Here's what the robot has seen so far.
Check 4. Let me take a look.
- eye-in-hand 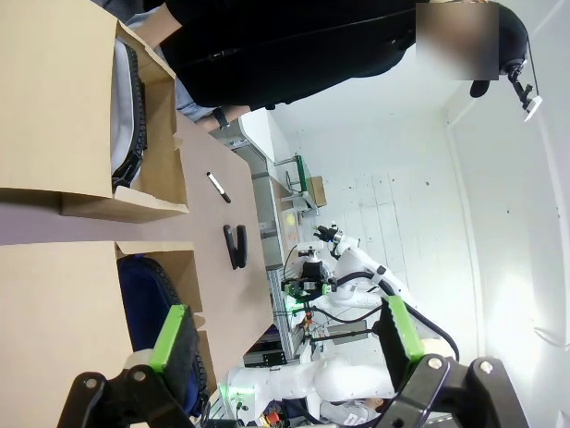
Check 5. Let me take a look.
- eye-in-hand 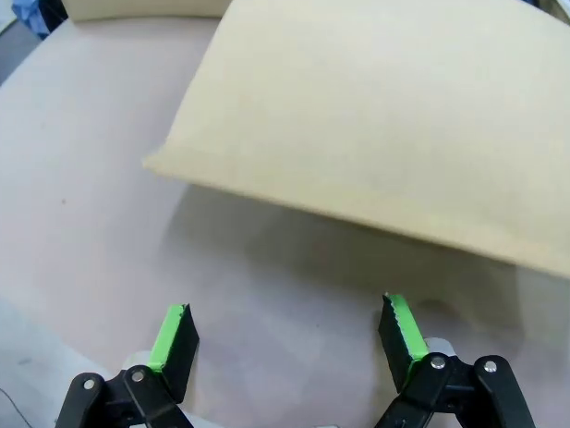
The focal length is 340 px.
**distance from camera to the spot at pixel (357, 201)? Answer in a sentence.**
The estimated depth of the spot at pixel (357, 201) from the camera is 12 centimeters.

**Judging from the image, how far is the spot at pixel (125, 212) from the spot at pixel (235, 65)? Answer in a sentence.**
Between the spot at pixel (125, 212) and the spot at pixel (235, 65), the distance is 11 centimeters.

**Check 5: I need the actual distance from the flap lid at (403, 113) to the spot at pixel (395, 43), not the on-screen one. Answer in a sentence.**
The distance separating the flap lid at (403, 113) and the spot at pixel (395, 43) is roughly 4 centimeters.

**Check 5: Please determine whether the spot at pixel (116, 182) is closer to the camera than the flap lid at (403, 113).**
No.

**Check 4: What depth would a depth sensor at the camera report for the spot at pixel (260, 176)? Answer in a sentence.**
The range from the camera to the spot at pixel (260, 176) is 202 centimeters.

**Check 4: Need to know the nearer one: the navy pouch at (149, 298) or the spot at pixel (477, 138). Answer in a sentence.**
In the depth comparison of the navy pouch at (149, 298) and the spot at pixel (477, 138), the closer one is the navy pouch at (149, 298).

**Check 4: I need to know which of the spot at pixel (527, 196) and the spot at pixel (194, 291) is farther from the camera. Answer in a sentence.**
From the camera's viewpoint, the farther of the spot at pixel (527, 196) and the spot at pixel (194, 291) is the spot at pixel (527, 196).

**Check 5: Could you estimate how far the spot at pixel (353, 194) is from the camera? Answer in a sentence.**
The spot at pixel (353, 194) lies at roughly 13 centimeters from the camera.

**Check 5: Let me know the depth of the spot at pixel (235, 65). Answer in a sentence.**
The depth of the spot at pixel (235, 65) is 15 centimeters.

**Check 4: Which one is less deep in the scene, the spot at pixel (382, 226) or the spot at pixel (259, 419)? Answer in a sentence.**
Between the spot at pixel (259, 419) and the spot at pixel (382, 226), the nearer to the camera turns out to be the spot at pixel (259, 419).

